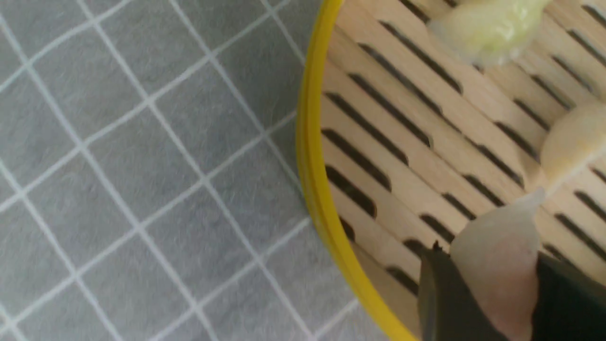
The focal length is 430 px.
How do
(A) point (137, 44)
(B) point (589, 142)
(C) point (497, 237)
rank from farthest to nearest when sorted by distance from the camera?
1. (A) point (137, 44)
2. (B) point (589, 142)
3. (C) point (497, 237)

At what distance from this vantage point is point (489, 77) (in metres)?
0.214

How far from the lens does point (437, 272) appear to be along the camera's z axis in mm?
98

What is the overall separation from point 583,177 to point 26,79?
296 mm

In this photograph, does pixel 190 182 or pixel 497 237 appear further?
pixel 190 182

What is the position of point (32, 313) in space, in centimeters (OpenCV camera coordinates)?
(-14.6, 7.1, 22.6)

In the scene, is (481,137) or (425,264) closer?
(425,264)

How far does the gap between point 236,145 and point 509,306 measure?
0.167 meters

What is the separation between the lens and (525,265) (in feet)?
0.327

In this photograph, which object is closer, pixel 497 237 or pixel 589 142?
pixel 497 237

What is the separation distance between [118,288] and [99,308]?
0.014 meters

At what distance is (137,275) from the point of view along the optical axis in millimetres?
228

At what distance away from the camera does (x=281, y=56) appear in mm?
238

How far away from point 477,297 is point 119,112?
0.681 ft

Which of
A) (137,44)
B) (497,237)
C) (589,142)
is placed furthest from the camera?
(137,44)

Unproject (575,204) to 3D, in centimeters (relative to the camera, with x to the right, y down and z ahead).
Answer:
(12.8, 1.2, 20.9)

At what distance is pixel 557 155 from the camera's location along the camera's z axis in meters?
0.210

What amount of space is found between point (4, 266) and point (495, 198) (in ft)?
0.838

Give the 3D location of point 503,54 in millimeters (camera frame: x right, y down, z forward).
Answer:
(95, -61, 213)

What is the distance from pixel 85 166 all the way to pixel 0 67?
0.246 feet

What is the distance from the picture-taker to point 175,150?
9.22 inches

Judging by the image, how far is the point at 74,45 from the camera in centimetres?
23.9

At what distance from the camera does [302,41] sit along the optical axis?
238 millimetres
